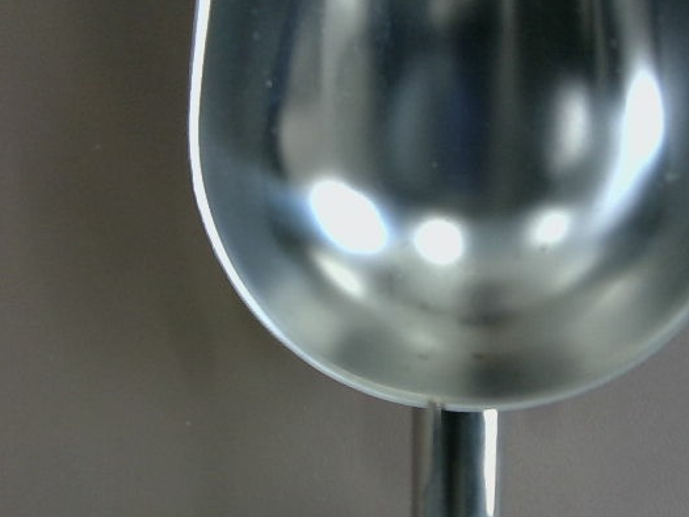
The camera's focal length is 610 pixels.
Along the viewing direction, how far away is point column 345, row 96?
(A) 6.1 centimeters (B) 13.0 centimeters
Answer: B
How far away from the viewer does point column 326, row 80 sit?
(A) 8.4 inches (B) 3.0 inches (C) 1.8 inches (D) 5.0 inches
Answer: D
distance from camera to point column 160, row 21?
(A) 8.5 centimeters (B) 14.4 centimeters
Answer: B
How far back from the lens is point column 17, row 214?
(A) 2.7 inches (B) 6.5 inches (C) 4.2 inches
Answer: B
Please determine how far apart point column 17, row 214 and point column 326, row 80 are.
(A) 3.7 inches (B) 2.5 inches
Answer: A
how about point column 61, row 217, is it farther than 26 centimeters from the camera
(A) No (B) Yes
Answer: A
